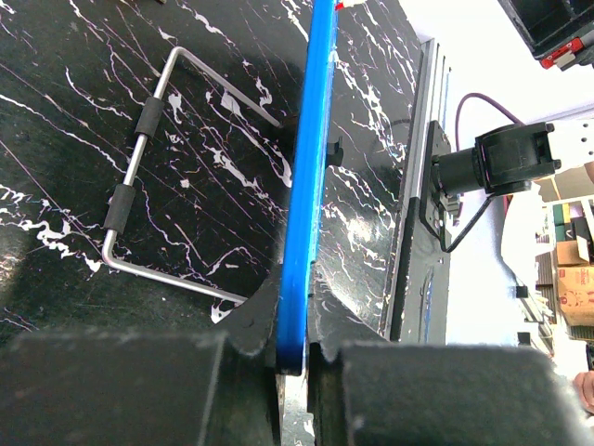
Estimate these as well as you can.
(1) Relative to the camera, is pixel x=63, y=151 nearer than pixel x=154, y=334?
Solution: No.
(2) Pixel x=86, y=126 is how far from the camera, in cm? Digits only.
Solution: 19.7
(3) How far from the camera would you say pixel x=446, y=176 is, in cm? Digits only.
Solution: 52.9
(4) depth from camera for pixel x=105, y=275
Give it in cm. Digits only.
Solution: 19.3
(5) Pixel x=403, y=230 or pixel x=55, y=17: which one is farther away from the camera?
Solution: pixel x=403, y=230
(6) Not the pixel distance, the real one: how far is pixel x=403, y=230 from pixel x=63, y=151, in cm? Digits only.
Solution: 38.3
